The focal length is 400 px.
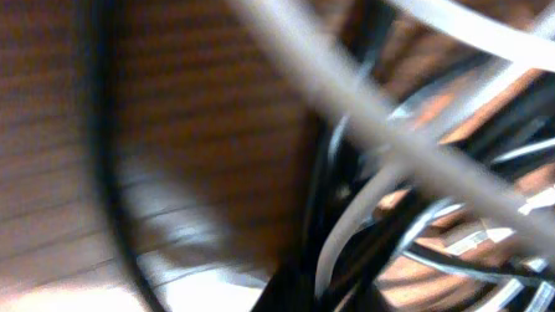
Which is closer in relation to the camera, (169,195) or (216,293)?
(169,195)

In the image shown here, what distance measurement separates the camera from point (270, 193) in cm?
7.5

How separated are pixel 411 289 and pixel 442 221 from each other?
0.094 feet

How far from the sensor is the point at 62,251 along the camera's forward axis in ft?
0.21

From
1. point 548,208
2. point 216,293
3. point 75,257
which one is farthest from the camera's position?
point 548,208

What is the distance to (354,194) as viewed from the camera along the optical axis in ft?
0.28

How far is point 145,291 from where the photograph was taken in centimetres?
8.0

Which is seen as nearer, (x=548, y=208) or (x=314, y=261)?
(x=314, y=261)

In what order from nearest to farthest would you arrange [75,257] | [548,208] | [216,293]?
[75,257] < [216,293] < [548,208]

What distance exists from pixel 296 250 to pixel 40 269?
4.6cm

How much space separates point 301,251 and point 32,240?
49 mm

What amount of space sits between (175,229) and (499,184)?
3.21 inches

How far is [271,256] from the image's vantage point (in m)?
0.09

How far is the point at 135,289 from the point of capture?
78 mm

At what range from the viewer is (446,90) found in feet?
0.27

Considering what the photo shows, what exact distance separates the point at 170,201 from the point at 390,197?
4.8cm

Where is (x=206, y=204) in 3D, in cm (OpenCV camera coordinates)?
(-1.2, 0.8, 7.1)

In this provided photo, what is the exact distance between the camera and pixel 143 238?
0.07m

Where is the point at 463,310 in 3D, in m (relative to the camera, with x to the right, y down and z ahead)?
(0.067, 0.056, 0.141)

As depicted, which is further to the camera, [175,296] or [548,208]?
[548,208]

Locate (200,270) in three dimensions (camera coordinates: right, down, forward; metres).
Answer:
(-0.015, 0.022, 0.082)

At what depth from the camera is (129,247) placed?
0.233 feet

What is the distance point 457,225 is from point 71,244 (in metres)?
0.09
